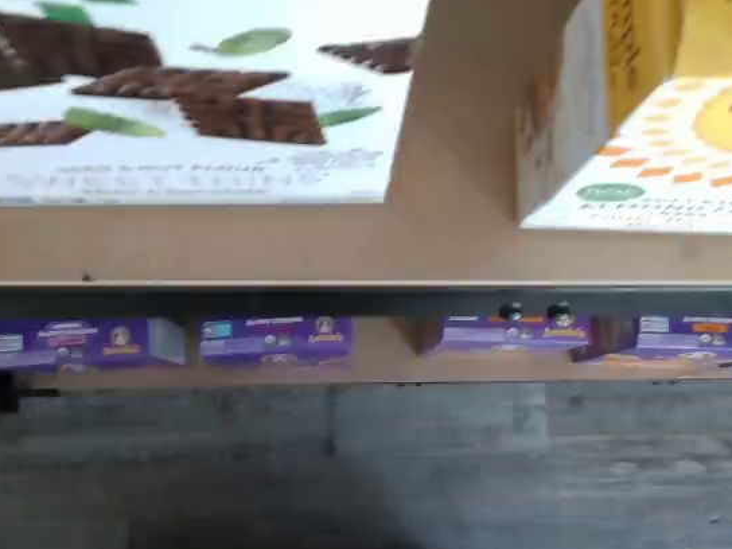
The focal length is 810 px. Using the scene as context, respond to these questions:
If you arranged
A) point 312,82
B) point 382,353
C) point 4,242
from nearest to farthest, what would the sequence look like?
1. point 312,82
2. point 4,242
3. point 382,353

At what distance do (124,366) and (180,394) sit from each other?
0.23 m

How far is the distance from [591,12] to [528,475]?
847 millimetres

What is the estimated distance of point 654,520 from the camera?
98.0 cm

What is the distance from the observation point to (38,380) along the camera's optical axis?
37.15 inches

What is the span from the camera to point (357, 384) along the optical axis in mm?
1002

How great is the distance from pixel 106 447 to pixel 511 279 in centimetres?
80.7

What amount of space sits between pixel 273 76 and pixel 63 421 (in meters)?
0.90

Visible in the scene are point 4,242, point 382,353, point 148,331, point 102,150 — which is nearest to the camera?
point 102,150

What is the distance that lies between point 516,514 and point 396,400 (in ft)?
0.65

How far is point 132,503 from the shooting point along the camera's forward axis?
969 mm

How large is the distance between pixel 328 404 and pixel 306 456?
6.8 centimetres

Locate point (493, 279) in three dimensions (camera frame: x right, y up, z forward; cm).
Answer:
(4.6, -0.2, 29.2)

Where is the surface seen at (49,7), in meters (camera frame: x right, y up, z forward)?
(-0.058, 0.049, 0.150)

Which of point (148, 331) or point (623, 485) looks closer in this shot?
point (148, 331)

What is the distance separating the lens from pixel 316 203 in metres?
0.29

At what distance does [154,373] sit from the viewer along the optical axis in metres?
0.93

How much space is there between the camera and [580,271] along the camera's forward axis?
11.54 inches

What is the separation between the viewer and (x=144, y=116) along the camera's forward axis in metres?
0.20

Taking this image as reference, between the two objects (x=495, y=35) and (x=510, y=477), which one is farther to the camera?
(x=510, y=477)

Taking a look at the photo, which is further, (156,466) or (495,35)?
(156,466)

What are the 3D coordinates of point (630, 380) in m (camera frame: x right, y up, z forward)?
(0.330, -0.132, 1.010)

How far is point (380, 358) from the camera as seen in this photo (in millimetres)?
939
